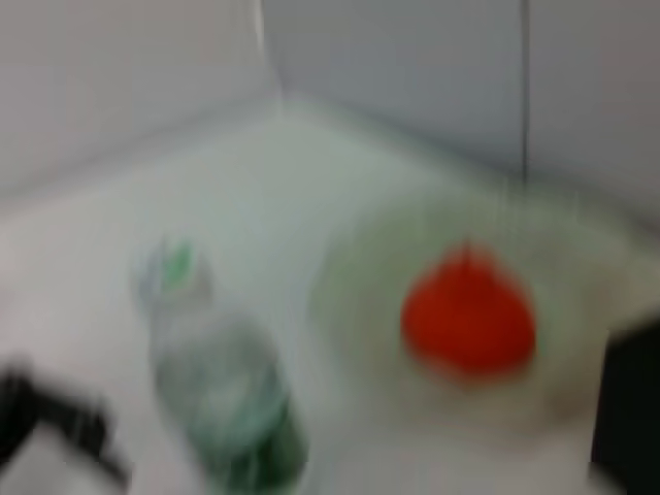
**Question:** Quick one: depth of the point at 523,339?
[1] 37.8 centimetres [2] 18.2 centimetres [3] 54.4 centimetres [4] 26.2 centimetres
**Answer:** 1

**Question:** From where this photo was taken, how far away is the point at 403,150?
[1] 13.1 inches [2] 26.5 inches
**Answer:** 2

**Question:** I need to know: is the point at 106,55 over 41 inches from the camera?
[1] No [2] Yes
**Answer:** 1

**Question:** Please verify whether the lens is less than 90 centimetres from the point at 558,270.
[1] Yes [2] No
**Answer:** 1

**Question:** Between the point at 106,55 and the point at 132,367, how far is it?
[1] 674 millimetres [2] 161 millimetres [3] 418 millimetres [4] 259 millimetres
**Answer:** 3

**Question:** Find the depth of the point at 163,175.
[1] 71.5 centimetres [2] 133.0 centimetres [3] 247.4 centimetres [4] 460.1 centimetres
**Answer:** 1

